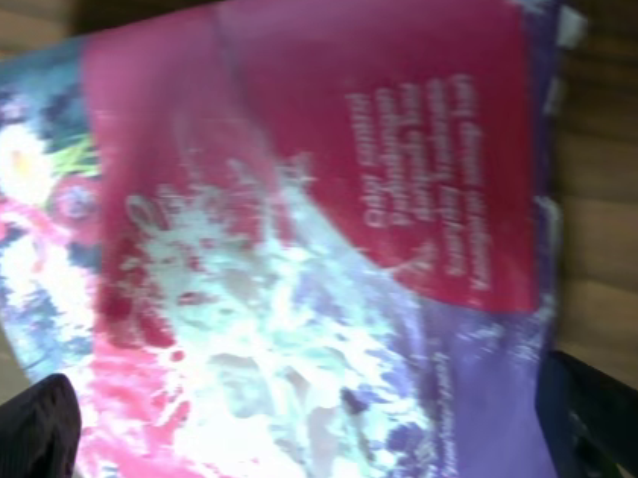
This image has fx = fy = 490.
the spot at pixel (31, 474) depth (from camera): 8 centimetres
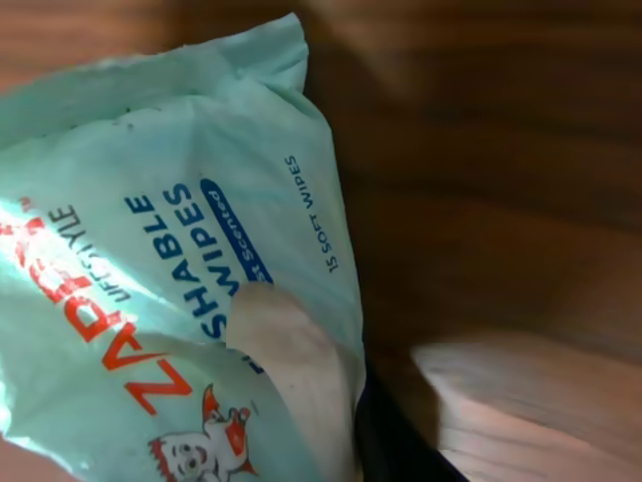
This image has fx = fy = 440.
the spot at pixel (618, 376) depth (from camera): 9 centimetres
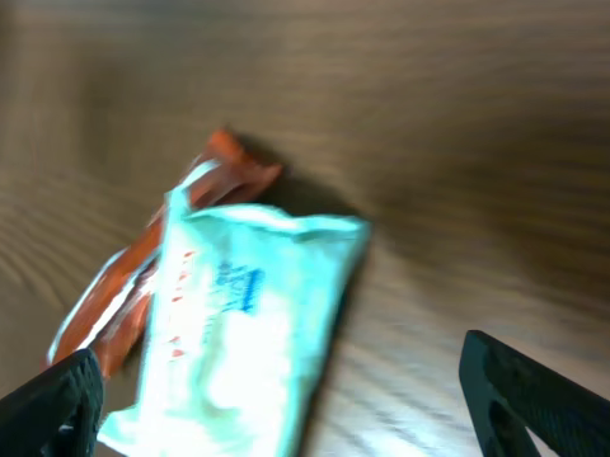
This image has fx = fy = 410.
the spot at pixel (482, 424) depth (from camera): 9 centimetres
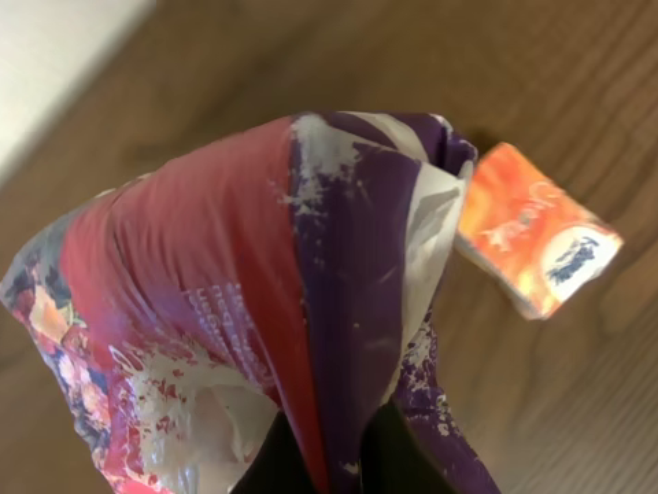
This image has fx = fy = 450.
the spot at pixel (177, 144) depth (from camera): 28 centimetres
